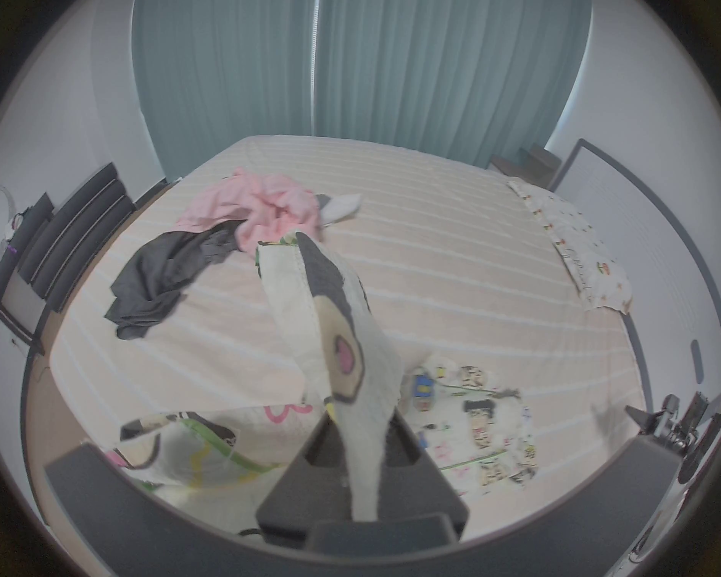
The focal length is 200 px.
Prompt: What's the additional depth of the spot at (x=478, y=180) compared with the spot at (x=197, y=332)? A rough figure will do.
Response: 499 mm

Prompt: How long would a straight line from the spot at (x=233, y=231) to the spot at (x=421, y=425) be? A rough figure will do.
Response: 484 mm

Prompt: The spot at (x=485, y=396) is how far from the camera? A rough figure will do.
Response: 213 mm

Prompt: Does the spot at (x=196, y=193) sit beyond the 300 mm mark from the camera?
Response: yes

